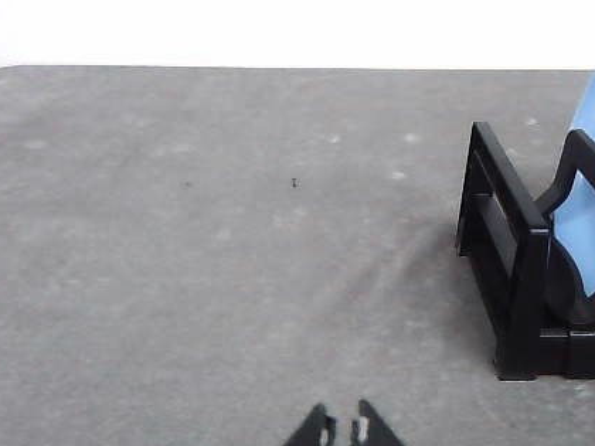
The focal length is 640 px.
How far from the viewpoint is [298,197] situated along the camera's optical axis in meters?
0.456

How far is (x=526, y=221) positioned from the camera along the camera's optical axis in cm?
25.5

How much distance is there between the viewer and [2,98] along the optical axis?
656 mm

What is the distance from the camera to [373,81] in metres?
0.684

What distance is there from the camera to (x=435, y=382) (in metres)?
0.287

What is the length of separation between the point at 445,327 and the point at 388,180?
6.95 inches

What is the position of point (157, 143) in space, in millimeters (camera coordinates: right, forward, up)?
(-115, 548, 65)

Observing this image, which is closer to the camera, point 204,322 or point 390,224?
point 204,322

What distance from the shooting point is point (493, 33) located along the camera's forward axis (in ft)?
2.301

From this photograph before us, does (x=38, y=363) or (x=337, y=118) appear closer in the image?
(x=38, y=363)

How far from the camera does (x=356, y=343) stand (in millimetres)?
313

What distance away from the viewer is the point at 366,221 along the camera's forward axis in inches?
16.61

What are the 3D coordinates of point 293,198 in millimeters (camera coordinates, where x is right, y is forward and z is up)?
(-2, 454, 17)

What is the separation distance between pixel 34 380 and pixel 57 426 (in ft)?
0.116

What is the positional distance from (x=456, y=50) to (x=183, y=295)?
487 millimetres

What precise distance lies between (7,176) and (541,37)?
0.545 meters

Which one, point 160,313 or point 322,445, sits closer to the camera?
point 322,445

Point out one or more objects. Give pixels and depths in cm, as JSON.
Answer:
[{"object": "rack", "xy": [516, 271], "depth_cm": 26.6}]
